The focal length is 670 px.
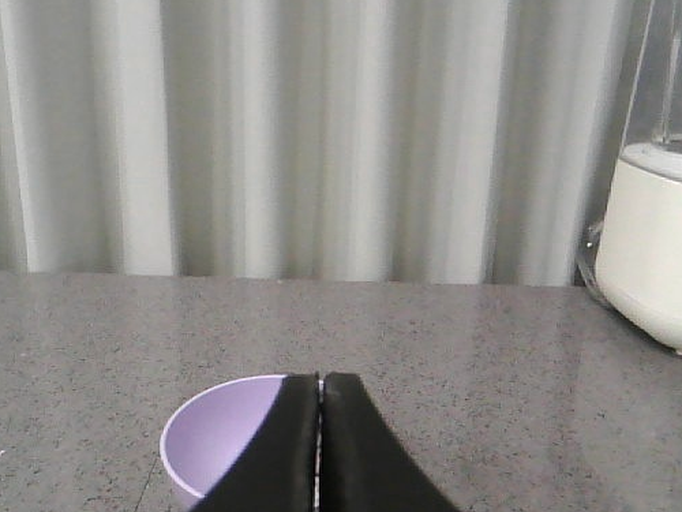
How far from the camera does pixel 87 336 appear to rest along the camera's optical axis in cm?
63.4

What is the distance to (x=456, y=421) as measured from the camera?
524mm

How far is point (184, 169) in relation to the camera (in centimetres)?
76.6

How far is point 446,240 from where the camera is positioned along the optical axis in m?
0.803

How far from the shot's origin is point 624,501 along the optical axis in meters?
0.446

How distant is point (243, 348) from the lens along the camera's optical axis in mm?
619

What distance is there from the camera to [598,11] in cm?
71.1

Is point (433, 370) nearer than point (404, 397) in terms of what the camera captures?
No

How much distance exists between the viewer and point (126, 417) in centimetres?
51.1

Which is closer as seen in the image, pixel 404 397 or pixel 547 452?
pixel 547 452

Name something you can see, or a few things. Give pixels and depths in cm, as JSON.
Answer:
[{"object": "curtain", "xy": [298, 112], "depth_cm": 75.0}, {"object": "lavender bowl", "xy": [216, 447], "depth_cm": 43.8}]

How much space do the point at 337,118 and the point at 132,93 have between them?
224 mm

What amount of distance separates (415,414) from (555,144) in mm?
398

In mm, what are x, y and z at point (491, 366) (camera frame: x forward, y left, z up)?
(608, -134, -99)

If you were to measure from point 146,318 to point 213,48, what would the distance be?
0.298m

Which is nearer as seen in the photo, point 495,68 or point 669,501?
point 669,501

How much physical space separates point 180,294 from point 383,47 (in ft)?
1.122

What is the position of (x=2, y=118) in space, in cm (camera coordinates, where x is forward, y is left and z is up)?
(76.2, 38.4, 15.6)
